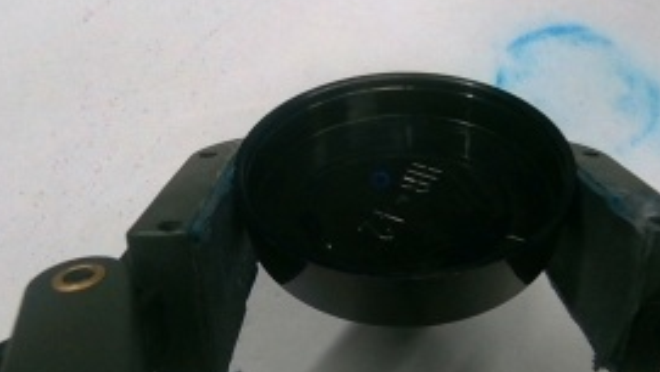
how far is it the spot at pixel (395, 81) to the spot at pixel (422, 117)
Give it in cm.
0.8
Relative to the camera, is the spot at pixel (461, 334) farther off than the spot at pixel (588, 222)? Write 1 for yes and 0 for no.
1
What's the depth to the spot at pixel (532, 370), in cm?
11.5
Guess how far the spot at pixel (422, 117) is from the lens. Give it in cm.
9.7
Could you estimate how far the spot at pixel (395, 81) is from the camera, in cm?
9.6
